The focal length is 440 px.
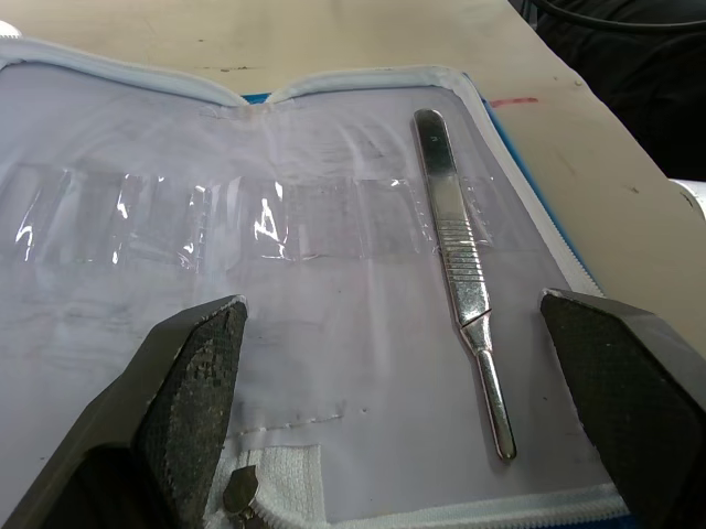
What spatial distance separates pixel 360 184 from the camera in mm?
126

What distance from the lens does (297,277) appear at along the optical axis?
0.352 feet

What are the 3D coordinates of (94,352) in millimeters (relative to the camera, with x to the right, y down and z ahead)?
(-56, 19, 92)

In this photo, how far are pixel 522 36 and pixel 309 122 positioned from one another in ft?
0.459

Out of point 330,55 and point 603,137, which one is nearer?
point 603,137

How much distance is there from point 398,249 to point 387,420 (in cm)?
4.2

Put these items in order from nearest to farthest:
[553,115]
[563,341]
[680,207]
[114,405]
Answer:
[114,405] → [563,341] → [680,207] → [553,115]

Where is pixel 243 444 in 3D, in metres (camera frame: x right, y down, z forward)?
(-0.021, 0.035, 0.084)

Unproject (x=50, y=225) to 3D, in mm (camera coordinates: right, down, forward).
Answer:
(-77, -10, 109)

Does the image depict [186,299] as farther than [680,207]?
No

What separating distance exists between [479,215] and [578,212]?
0.112ft

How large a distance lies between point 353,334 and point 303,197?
4.5 centimetres

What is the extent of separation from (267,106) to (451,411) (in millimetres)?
118

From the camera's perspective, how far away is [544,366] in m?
0.094

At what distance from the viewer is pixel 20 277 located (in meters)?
0.101

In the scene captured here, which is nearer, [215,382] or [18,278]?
[215,382]

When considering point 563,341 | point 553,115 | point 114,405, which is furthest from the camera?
point 553,115

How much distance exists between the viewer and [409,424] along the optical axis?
0.086 meters

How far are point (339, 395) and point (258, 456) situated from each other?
1.9 cm

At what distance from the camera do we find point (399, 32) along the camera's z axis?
0.214 meters

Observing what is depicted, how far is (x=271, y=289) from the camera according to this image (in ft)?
0.346

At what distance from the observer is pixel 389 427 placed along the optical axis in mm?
86

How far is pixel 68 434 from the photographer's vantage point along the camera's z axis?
5.6 cm
